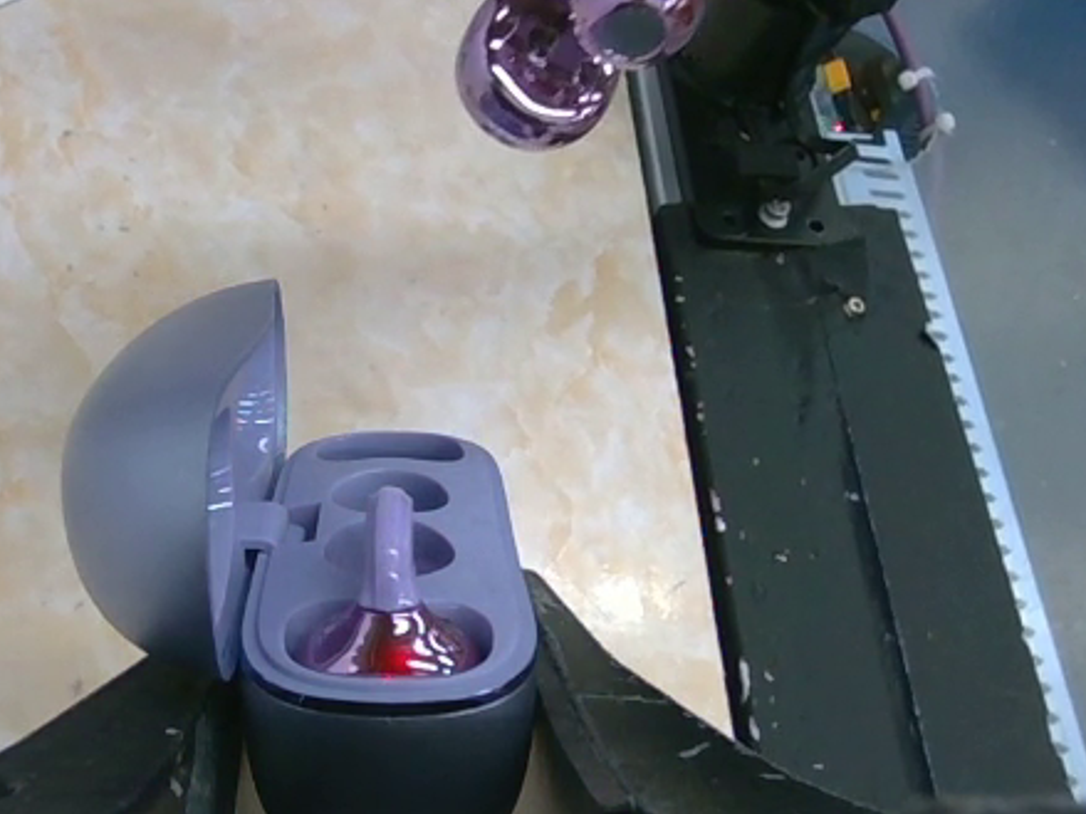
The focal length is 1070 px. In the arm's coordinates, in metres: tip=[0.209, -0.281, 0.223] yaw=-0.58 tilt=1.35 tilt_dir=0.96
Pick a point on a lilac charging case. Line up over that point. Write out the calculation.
Lilac charging case: pixel (213, 525)
Spot straight below the gripper: (388, 596)
Offset right in the picture ≈ -0.021 m
Offset up in the picture ≈ -0.014 m, ignoring height (the point only appears above the landing spot because of the viewpoint)
Picture right, in the arm's axes = (cos(yaw), sin(yaw)) = (cos(-0.58), sin(-0.58)) = (0.836, -0.548)
Picture up, in the arm's axes = (-sin(yaw), cos(yaw)) = (0.548, 0.836)
Move = offset right × picture right + offset up × picture up = -0.021 × (0.836, -0.548) + (-0.014) × (0.548, 0.836) = (-0.025, 0.000) m
New position = tip + move = (0.209, -0.281) + (-0.025, 0.000) = (0.184, -0.281) m
Distance to move = √((-0.025)² + 0.000²) = 0.025 m
Already lined up (within 0.02 m)? 0.025 ≥ 0.02, so no
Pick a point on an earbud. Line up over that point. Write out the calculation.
Earbud: pixel (570, 30)
Spot straight below the gripper: (388, 596)
Offset right in the picture ≈ 0.011 m
Offset up in the picture ≈ 0.036 m
Picture right, in the arm's axes = (cos(yaw), sin(yaw)) = (cos(-0.58), sin(-0.58)) = (0.836, -0.548)
Picture up, in the arm's axes = (-sin(yaw), cos(yaw)) = (0.548, 0.836)
Move = offset right × picture right + offset up × picture up = 0.011 × (0.836, -0.548) + 0.036 × (0.548, 0.836) = (0.029, 0.024) m
New position = tip + move = (0.209, -0.281) + (0.029, 0.024) = (0.238, -0.257) m
Distance to move = √(0.029² + 0.024²) = 0.038 m
Already lined up (within 0.02 m)? 0.038 ≥ 0.02, so no
